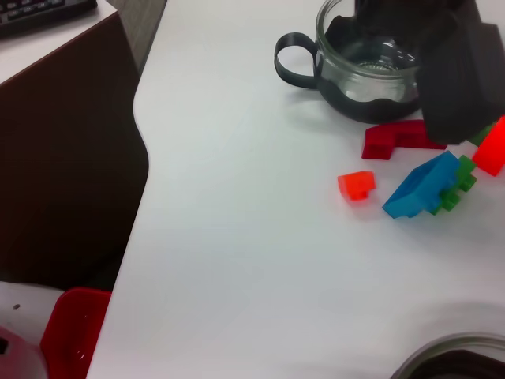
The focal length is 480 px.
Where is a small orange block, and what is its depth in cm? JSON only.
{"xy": [357, 185], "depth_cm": 25.1}
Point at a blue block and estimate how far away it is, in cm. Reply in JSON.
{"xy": [418, 188], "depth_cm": 23.2}
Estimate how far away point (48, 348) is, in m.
0.692
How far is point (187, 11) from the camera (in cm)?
35.0
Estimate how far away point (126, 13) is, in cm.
144.9
